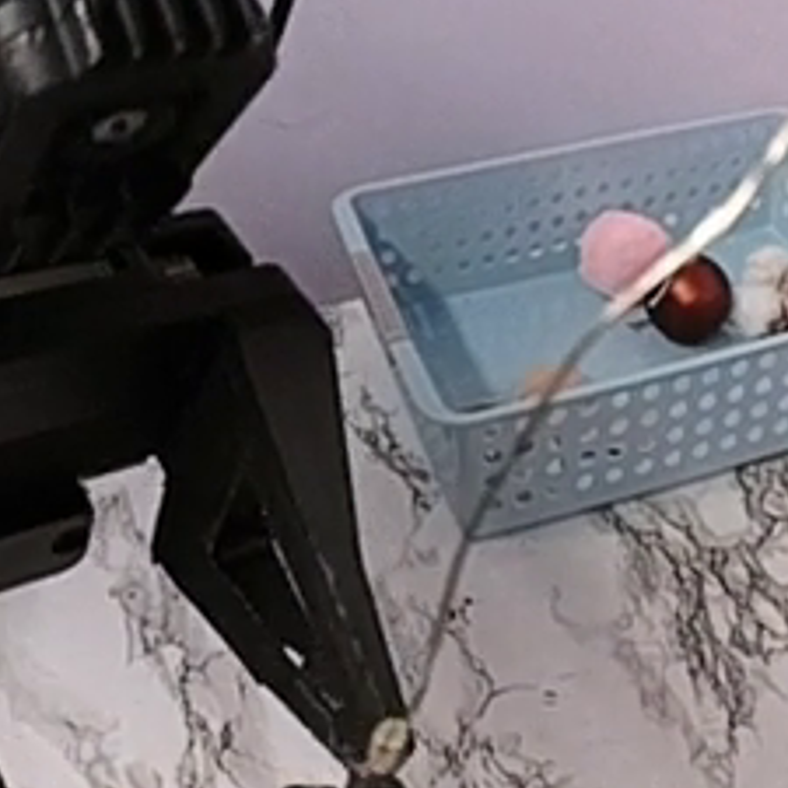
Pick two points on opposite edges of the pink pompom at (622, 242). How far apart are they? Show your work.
True size ≈ 5.2 cm
Edge pixels: (583, 278), (651, 217)
Apparent size = sqrt((651 - 583)^2 + (278 - 217)^2) = 91 px
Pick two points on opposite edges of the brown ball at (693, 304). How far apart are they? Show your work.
True size ≈ 4.6 cm
Edge pixels: (664, 335), (723, 275)
Apparent size = sqrt((723 - 664)^2 + (335 - 275)^2) = 84 px
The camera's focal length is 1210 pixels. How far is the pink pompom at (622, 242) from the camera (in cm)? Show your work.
Depth = focal length * true size / apparent size = 1210 * 5.2 / 91 = 69.1 cm
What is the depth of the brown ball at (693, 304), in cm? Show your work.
Depth = focal length * true size / apparent size = 1210 * 4.6 / 84 = 66.3 cm
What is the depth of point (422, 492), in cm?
57.9
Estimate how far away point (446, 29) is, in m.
0.72
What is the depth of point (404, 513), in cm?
56.9
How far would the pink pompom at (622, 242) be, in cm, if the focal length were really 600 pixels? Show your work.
Depth = focal length * true size / apparent size = 600 * 5.2 / 91 = 34.3 cm
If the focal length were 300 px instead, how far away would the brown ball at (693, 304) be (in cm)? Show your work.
Depth = focal length * true size / apparent size = 300 * 4.6 / 84 = 16.4 cm
